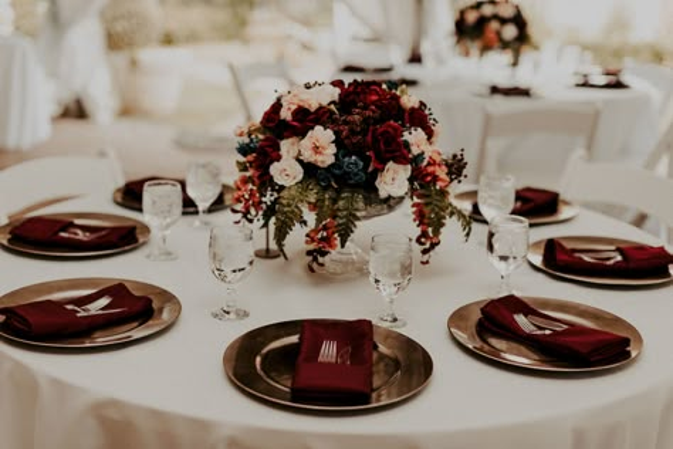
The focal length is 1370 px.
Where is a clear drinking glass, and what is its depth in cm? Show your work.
Location: (391, 272)
Edge pixels: (389, 327), (391, 233)
Size in the image = sqrt((391 - 389)**2 + (327 - 233)**2) = 94 px
True size ~ 15.8 cm
Depth = focal length * true size / size in the image = 1370 * 15.8 / 94 = 230.3 cm
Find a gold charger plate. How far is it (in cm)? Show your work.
Location: (281, 351)
Edge pixels: (223, 361), (430, 371)
Size in the image = sqrt((430 - 223)**2 + (371 - 361)**2) = 207 px
True size ~ 33.2 cm
Depth = focal length * true size / size in the image = 1370 * 33.2 / 207 = 219.7 cm
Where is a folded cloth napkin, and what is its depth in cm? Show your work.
Location: (554, 340)
Edge pixels: (482, 311), (624, 354)
Size in the image = sqrt((624 - 482)**2 + (354 - 311)**2) = 148 px
True size ~ 24.2 cm
Depth = focal length * true size / size in the image = 1370 * 24.2 / 148 = 224.0 cm
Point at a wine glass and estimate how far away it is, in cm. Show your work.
Location: (230, 264)
Edge pixels: (230, 318), (232, 225)
Size in the image = sqrt((232 - 230)**2 + (318 - 225)**2) = 93 px
True size ~ 15.9 cm
Depth = focal length * true size / size in the image = 1370 * 15.9 / 93 = 234.2 cm
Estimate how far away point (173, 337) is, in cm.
230.2
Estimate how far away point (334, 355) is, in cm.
217.9
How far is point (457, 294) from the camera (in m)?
2.55
